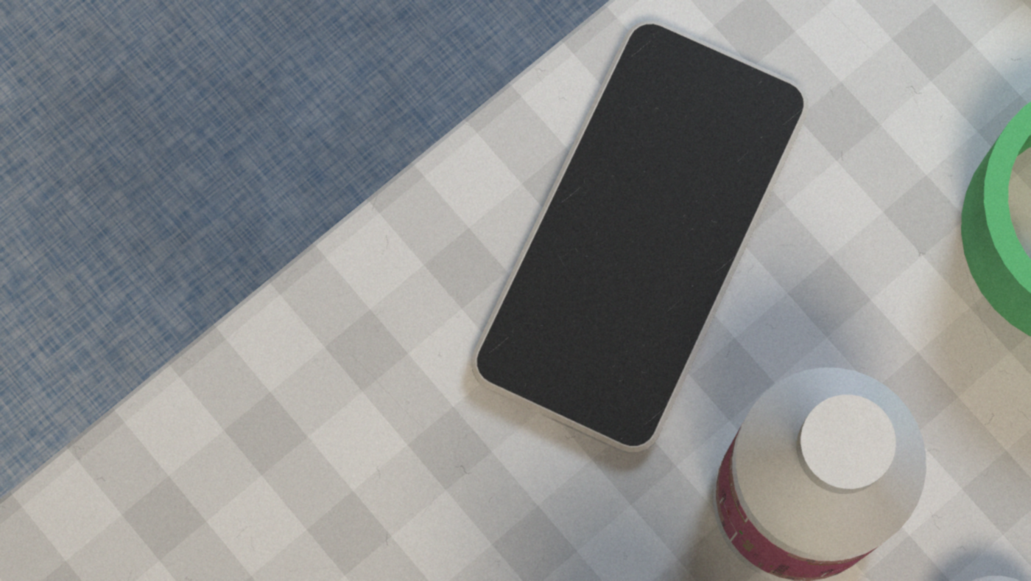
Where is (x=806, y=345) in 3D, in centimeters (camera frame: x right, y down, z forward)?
(11.0, 2.1, 92.4)

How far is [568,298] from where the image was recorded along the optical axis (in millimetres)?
920

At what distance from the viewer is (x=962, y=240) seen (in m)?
0.931

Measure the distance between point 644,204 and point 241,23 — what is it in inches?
37.00

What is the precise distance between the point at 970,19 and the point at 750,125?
0.099 m

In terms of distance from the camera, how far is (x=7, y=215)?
178.7 centimetres

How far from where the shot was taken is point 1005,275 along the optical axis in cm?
88.8

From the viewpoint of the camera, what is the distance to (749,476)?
0.806 m

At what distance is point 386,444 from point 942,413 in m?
0.210

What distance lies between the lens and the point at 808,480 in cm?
78.4

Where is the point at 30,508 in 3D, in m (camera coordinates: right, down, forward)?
(-0.182, 0.082, 0.913)

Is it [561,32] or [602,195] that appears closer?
[602,195]

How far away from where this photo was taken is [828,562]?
823 mm

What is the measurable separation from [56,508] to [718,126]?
0.289m

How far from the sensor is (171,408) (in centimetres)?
92.0

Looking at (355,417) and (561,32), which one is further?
(561,32)

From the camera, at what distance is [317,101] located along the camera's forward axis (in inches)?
71.03

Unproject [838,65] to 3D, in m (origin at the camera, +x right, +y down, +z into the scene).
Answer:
(0.126, -0.087, 0.947)

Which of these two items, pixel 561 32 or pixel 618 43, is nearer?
pixel 618 43

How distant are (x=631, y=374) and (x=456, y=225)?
90 millimetres

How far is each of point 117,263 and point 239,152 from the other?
121mm
